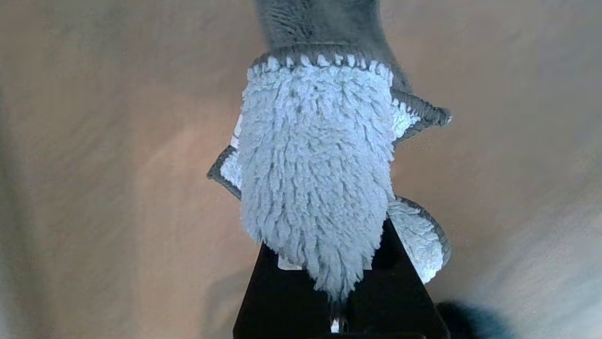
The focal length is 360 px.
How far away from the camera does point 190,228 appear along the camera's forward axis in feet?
1.418

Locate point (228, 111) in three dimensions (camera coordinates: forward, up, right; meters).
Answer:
(0.343, 0.055, -0.068)

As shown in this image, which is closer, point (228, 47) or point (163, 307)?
point (228, 47)

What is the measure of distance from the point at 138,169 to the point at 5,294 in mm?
262

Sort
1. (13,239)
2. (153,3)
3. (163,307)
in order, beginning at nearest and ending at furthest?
(153,3) → (13,239) → (163,307)

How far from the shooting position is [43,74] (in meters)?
0.316

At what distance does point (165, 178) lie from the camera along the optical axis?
38.8 cm

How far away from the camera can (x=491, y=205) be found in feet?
1.386

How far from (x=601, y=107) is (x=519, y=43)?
0.382ft

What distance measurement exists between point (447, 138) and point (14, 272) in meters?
0.539

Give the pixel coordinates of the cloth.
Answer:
(318,178)

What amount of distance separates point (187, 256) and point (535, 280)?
0.478 metres

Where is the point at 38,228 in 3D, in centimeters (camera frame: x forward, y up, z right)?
(43.3, -7.3, -32.4)

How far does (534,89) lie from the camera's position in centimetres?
33.9

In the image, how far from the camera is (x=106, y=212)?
1.373 feet

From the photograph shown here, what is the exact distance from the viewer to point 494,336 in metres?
0.423

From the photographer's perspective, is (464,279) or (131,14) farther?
(464,279)

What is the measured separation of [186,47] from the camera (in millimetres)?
308
